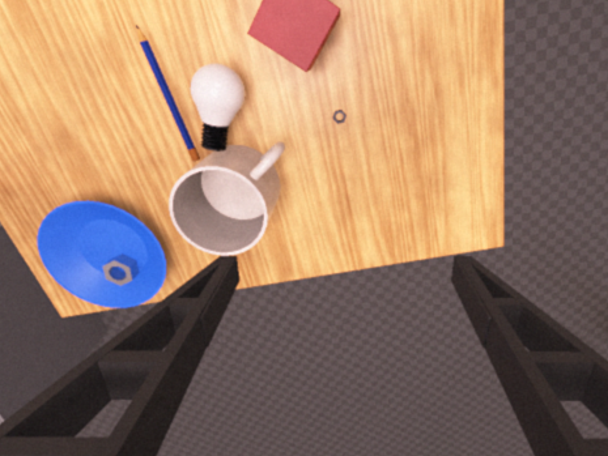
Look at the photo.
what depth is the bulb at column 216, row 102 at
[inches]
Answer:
13.6 in.
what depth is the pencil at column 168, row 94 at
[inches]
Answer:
15.2 in.
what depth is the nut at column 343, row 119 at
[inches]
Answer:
14.9 in.
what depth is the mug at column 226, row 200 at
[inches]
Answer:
17.2 in.
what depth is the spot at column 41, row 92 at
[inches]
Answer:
16.0 in.
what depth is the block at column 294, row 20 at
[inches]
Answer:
11.8 in.
